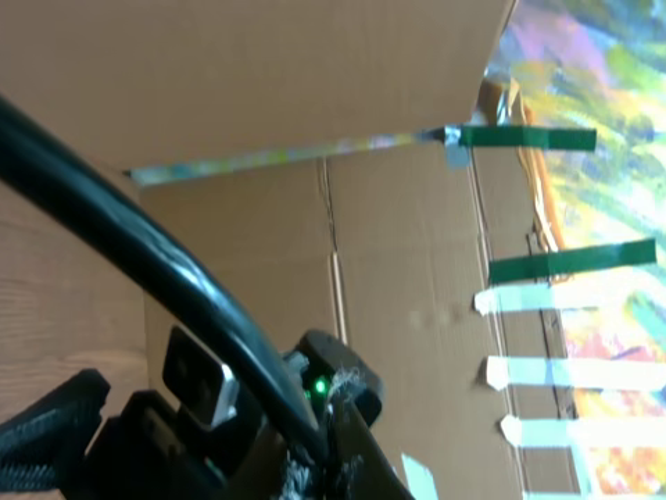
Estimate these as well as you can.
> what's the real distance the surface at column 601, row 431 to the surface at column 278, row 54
88.2 cm
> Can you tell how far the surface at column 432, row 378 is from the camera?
91.9 cm
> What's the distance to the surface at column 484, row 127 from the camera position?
96.5 cm
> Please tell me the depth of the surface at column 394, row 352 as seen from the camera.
93.5 cm
